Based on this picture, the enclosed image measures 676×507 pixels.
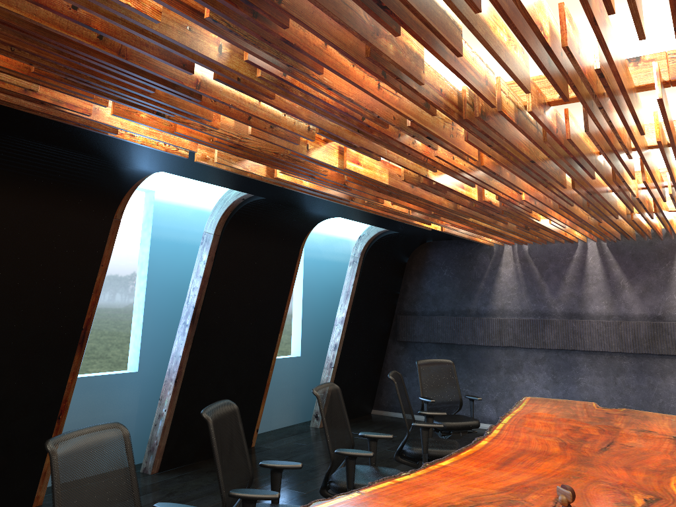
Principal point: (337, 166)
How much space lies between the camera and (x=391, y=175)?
5176mm

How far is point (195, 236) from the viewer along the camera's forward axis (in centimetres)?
803

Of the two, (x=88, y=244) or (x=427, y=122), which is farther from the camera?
(x=88, y=244)

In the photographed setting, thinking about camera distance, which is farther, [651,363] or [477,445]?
[651,363]

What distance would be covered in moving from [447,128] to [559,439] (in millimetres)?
2938

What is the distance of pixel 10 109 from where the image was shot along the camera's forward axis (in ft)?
12.2

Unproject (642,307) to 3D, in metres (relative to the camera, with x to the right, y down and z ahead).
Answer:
(4.48, 2.08, 8.52)

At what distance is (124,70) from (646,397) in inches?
339

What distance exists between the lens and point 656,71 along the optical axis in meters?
2.97

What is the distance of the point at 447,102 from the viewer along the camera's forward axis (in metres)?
3.26

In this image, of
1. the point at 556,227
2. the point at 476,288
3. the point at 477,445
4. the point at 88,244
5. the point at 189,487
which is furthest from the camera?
the point at 476,288

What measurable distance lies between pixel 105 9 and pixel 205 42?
0.46 meters

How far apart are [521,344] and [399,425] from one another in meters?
2.38

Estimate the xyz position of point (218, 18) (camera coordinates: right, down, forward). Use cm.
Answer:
(-46, -58, 225)

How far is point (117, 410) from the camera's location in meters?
6.72

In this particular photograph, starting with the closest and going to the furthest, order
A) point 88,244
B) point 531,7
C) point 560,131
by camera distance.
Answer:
point 531,7
point 560,131
point 88,244

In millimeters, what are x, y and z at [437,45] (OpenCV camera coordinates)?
(425, -516, 2475)

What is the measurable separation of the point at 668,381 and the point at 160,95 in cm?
828

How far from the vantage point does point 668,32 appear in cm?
362

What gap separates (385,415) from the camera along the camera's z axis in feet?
33.8

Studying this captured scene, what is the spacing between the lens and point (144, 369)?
7.10 meters

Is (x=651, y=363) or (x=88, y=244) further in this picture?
(x=651, y=363)

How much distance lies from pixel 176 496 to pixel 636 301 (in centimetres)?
677
